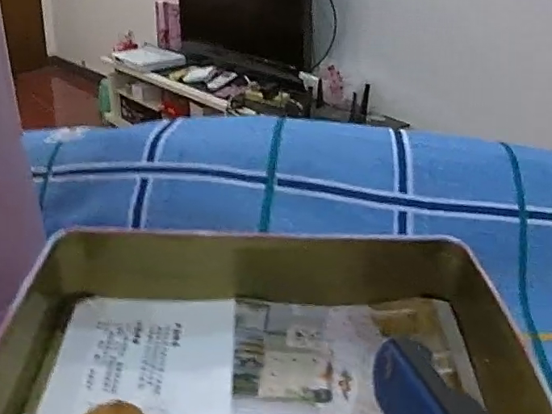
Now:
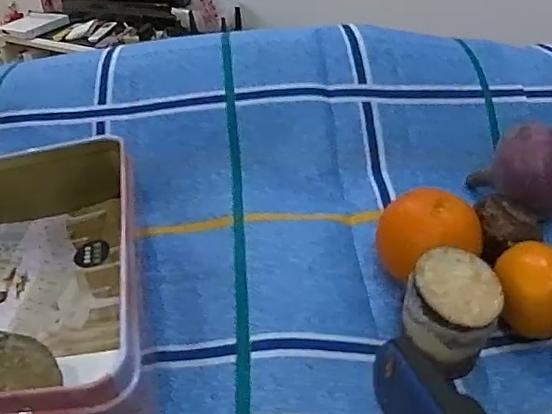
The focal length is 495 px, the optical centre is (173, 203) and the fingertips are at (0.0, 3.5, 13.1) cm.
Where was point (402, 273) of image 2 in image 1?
out of view
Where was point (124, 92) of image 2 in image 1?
[424, 185]
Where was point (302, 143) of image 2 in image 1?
out of view
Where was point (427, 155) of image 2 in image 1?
out of view
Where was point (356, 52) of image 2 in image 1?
out of view
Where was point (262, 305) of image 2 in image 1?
out of view
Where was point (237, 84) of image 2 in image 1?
[527, 201]
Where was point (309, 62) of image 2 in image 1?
out of view
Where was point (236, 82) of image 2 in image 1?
[526, 199]
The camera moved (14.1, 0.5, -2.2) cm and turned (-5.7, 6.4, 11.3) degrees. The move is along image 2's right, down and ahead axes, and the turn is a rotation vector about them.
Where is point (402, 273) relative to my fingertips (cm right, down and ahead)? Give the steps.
Same point in image 1: out of view, so can't triangulate
Depth by eye ≈ 19.0 cm
Right of the camera ≈ 9.6 cm
Down from the camera ≈ 2.9 cm
From the fingertips = (right, down, depth) - fingertips = (9.6, 2.9, 19.0) - (0.0, 3.5, 13.1) = (9.6, -0.6, 5.9) cm
Between the fingers? no
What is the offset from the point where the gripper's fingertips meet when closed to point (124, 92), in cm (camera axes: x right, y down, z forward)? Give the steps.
Same point in image 1: (424, 185)
Lens distortion: too large to triangulate
Depth by eye ≈ 29.9 cm
Right of the camera ≈ -3.0 cm
Down from the camera ≈ -6.9 cm
From the fingertips = (right, down, depth) - fingertips = (-3.0, -6.9, 29.9) - (0.0, 3.5, 13.1) = (-3.0, -10.4, 16.8) cm
Between the fingers? no
